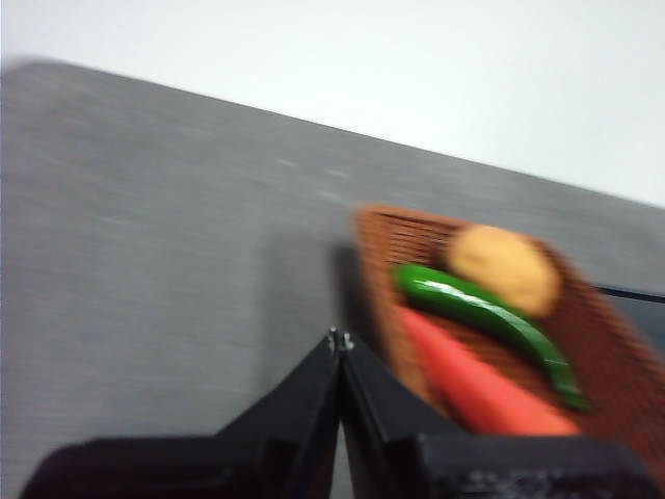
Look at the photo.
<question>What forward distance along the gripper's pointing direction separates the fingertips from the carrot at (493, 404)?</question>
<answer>10.8 centimetres from the fingertips.</answer>
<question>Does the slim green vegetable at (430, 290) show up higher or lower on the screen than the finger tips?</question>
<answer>In the image, the slim green vegetable at (430, 290) appears higher than the finger tips.</answer>
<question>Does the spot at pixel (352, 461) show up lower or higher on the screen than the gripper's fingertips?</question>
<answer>The spot at pixel (352, 461) is lower in the photo.</answer>
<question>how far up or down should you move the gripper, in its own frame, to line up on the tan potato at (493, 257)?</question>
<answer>For the arm to point straight at the tan potato at (493, 257), its up/down shift in the tool frame is 6.0 centimetres down.</answer>
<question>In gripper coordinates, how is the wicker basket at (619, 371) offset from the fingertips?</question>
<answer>18.5 centimetres right, 11.5 centimetres down and 16.3 centimetres forward to get there.</answer>
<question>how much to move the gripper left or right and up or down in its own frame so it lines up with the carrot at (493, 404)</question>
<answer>The sideways and vertical offset from the gripper's axis to the carrot at (493, 404) is 8.2 centimetres right and 9.9 centimetres down.</answer>
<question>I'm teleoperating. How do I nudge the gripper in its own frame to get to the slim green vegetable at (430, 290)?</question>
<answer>In the end effector's own frame, reaching the slim green vegetable at (430, 290) takes a move of 6.7 centimetres right, 8.2 centimetres down and 21.7 centimetres forward.</answer>
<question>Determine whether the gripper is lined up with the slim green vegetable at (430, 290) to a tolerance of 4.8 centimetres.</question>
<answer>no</answer>
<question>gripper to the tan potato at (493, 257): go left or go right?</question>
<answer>Right, judging by the image.</answer>
